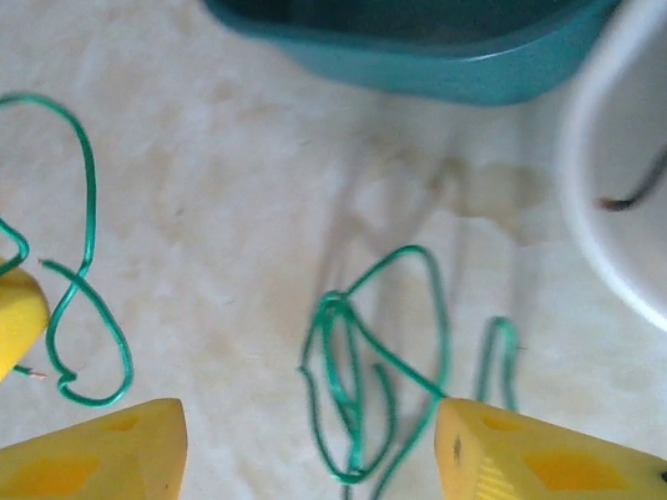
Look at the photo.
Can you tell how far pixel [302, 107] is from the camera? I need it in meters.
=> 0.235
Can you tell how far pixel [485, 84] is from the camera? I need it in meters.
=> 0.160
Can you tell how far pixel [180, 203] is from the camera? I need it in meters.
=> 0.258
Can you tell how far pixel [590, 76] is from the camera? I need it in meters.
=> 0.122
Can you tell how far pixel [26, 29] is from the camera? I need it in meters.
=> 0.349
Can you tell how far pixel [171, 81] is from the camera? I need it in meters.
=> 0.275
